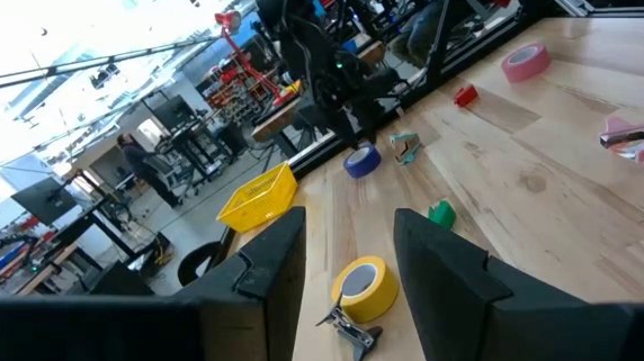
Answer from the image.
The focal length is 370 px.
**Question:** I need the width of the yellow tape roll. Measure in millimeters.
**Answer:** 55 millimeters

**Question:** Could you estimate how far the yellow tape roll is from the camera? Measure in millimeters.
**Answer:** 350 millimeters

